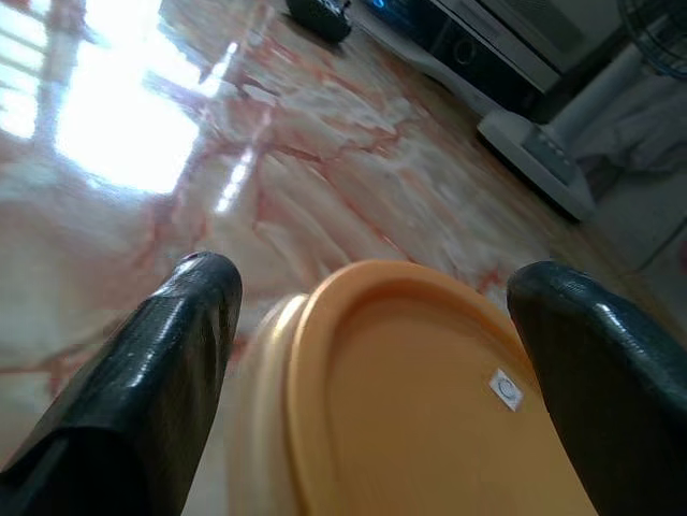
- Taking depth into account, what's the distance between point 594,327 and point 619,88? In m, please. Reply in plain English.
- Between point 594,327 and point 619,88, the distance is 0.799 meters.
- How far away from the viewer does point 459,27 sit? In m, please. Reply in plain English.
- Point 459,27 has a depth from the camera of 0.890 meters.
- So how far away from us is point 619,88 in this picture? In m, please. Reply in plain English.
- Seen from the camera, point 619,88 lies at a depth of 0.702 meters.
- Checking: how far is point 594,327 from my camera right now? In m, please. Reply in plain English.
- In this image, the depth of point 594,327 is roughly 0.072 meters.
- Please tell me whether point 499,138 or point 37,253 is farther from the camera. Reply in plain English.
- Between point 499,138 and point 37,253, the one lying at greater depth is point 499,138.
